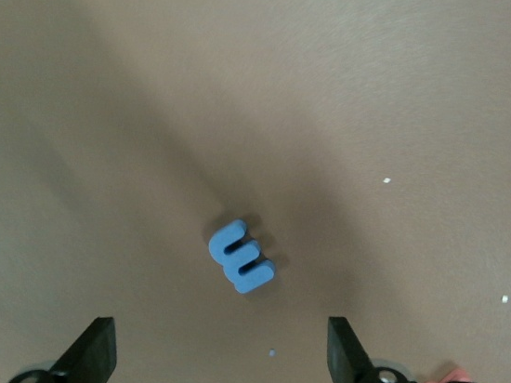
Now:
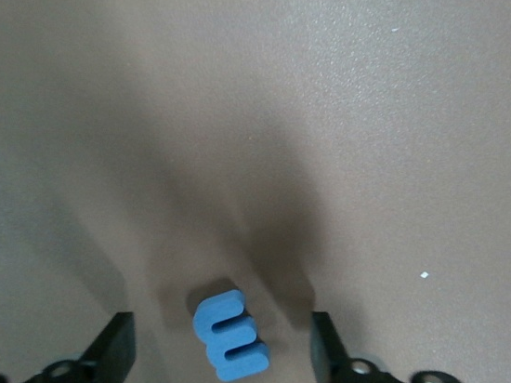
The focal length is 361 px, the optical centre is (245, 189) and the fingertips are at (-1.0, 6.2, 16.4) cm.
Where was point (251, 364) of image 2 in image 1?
[260, 276]
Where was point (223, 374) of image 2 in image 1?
[240, 287]
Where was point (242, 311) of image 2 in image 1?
[244, 234]
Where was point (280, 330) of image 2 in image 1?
[280, 247]
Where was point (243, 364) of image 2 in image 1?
[254, 277]
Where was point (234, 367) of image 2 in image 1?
[247, 280]
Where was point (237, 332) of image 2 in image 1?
[244, 251]
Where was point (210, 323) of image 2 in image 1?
[222, 247]
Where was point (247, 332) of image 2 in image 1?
[252, 250]
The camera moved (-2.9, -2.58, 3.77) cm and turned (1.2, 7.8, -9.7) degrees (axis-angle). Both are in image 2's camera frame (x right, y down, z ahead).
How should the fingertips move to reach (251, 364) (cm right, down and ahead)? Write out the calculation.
Same point in image 1: (260, 276)
Lens distortion: small
Without the rotation = (260, 276) rotated by (-1.2, -7.8, 9.7) degrees = (195, 282)
Disparity in y = 282 - 364 = -82 px
Pixels from centre = 282 - 189 = 93 px
Depth = (focal length * move down - pixels from centre * move ahead) / disparity = (361 * (-2.58) - 93 * 3.77) / (-82) = (-931.38 - 350.61) / (-82) = -1281.99 / (-82) = 15.6 cm
Right of the camera = (x - centre x) * depth / focal length = (251 - 245) * 15.6 / 361 = 0.3 cm
Down from the camera = (y - centre y) * depth / focal length = (364 - 189) * 15.6 / 361 = 7.6 cm
From the fingertips = (right, down, depth) - fingertips = (0.3, 7.6, 15.6) - (-1.0, 6.2, 16.4) = (1.3, 1.4, -0.8) cm
Between the fingers? maybe
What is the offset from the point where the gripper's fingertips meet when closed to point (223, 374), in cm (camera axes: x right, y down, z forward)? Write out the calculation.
Same point in image 1: (240, 287)
Lens distortion: small
Without the rotation = (240, 287) rotated by (-1.2, -7.8, 9.7) degrees = (173, 290)
Disparity in y = 290 - 374 = -84 px
Pixels from centre = 290 - 189 = 101 px
Depth = (focal length * move down - pixels from centre * move ahead) / disparity = (361 * (-2.58) - 101 * 3.77) / (-84) = (-931.38 - 380.77) / (-84) = -1312.15 / (-84) = 15.6 cm
Right of the camera = (x - centre x) * depth / focal length = (223 - 245) * 15.6 / 361 = -1.0 cm
Down from the camera = (y - centre y) * depth / focal length = (374 - 189) * 15.6 / 361 = 8.0 cm
From the fingertips = (right, down, depth) - fingertips = (-1.0, 8.0, 15.6) - (-1.0, 6.2, 16.4) = (0.0, 1.8, -0.8) cm
Between the fingers? maybe
